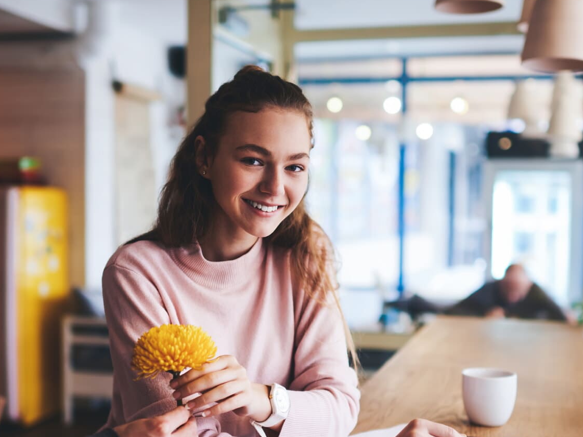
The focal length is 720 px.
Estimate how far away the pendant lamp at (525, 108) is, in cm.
427.3
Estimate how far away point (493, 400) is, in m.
1.388
